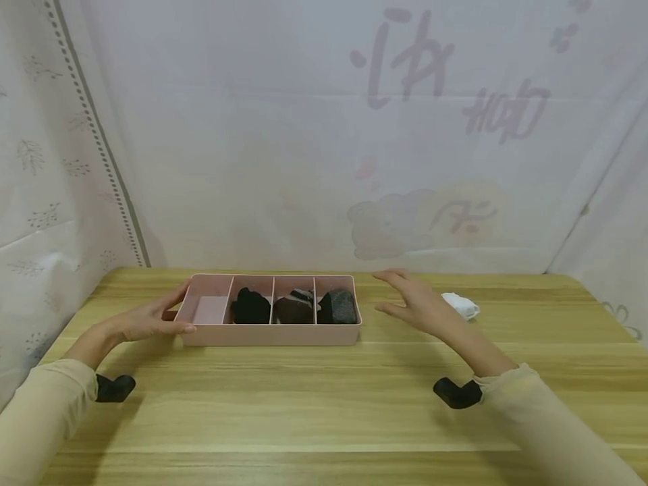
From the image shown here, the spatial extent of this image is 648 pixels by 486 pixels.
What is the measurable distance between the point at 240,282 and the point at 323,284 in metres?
0.15

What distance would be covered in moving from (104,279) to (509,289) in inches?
33.00

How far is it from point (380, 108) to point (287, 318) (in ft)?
1.30

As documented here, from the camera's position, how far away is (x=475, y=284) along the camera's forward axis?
2.267ft

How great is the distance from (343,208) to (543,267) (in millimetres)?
490

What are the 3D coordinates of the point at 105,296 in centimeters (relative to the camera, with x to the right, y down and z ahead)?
(-40.1, 11.0, 56.3)

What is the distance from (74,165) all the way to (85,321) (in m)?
0.28

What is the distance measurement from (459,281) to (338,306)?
318mm

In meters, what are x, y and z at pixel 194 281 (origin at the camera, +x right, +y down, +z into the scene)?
(-0.240, 0.081, 0.575)

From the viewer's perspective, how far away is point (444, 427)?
439 mm

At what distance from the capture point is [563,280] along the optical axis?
2.317ft

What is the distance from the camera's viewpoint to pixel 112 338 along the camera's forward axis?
0.40m

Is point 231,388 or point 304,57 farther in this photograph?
point 231,388

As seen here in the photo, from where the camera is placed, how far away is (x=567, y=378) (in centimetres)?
50.8

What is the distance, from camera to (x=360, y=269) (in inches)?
26.27

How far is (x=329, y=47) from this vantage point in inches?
15.57

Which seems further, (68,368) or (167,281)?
(167,281)

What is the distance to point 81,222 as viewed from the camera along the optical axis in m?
0.51

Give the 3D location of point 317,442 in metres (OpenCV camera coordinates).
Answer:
(-0.008, 0.286, 0.408)

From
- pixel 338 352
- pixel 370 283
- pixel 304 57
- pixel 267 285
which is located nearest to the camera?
pixel 304 57

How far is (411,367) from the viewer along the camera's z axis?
50.6 cm

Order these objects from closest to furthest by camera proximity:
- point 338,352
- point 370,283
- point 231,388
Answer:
1. point 231,388
2. point 338,352
3. point 370,283

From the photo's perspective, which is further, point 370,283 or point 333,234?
point 370,283
